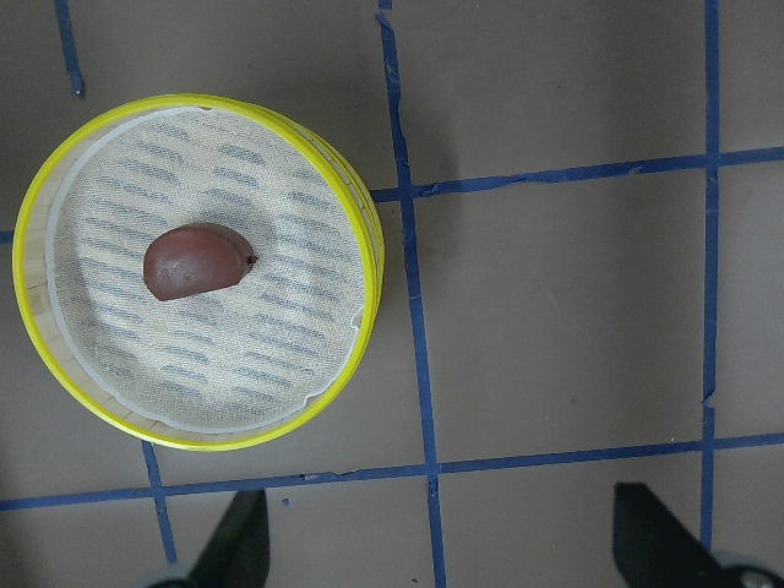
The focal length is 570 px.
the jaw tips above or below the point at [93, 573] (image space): Above
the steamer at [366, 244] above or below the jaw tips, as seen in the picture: Above
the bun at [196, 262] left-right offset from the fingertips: Left 134 millimeters
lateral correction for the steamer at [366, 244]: Left 29 millimeters
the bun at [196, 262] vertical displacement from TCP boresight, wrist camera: Up 55 millimeters
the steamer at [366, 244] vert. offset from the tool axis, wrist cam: Up 67 millimeters
